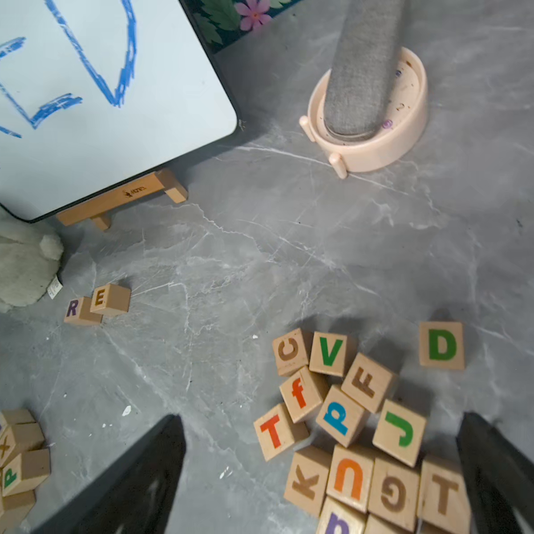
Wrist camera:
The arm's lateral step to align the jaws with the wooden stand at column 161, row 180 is 19.2 centimeters to the left.
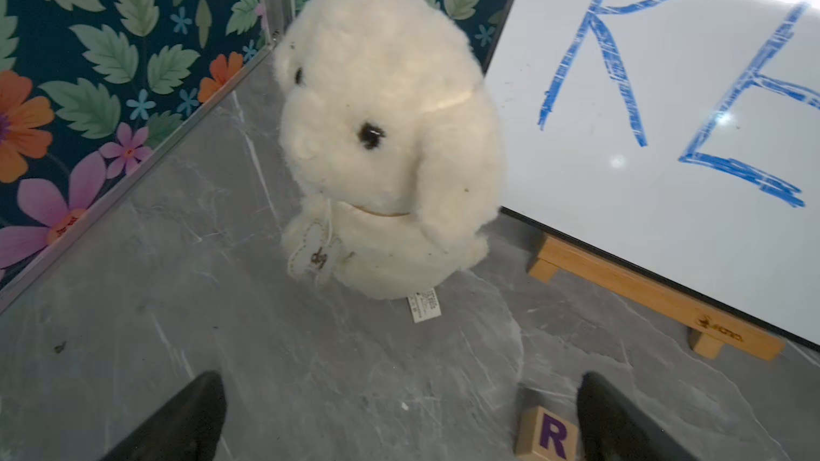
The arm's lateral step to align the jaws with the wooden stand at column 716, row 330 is 24.8 centimeters to the right.
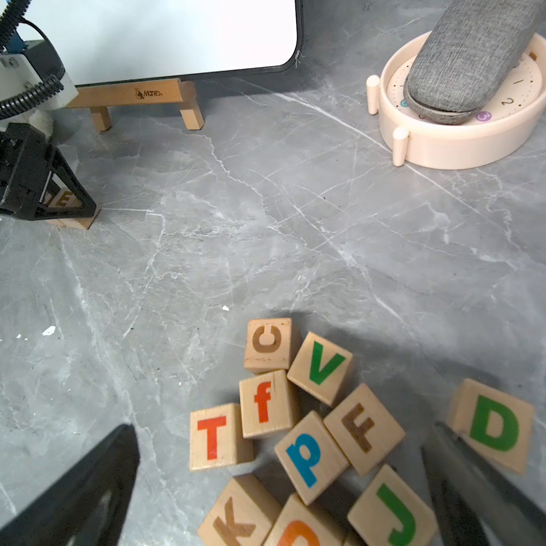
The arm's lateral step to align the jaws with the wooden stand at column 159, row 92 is 12.3 centimeters to the left.
